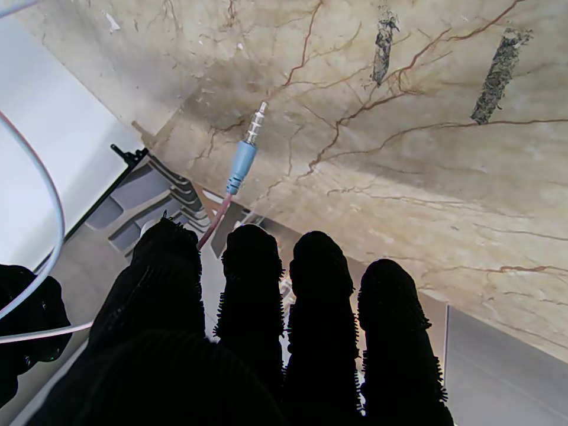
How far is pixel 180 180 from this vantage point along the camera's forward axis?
3.059ft

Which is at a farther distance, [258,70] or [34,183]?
[34,183]

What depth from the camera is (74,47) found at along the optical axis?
1.627 ft

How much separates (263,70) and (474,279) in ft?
0.880

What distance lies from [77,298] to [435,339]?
2.792 feet

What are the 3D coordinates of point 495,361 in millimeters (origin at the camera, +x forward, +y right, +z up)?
(388, 237, -169)

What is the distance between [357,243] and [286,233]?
200 mm

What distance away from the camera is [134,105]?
1.844 feet

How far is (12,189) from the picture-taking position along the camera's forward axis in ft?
3.995

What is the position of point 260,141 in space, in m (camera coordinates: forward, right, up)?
(0.361, -0.027, 0.079)

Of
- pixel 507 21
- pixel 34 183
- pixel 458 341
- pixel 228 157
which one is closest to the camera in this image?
pixel 507 21

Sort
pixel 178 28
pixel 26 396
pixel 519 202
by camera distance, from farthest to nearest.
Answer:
pixel 26 396 → pixel 178 28 → pixel 519 202

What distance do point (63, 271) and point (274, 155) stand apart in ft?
2.623

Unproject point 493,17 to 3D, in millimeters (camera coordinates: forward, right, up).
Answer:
(136, 80, 75)

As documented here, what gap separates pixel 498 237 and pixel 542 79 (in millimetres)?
134

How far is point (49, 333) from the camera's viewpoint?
137 millimetres

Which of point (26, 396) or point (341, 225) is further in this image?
point (26, 396)

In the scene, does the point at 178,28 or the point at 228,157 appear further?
the point at 228,157

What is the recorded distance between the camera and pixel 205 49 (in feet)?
0.907

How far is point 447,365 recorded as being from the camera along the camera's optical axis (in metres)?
0.406

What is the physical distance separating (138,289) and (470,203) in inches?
9.10

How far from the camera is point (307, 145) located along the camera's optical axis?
0.306 meters

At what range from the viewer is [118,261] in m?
0.858
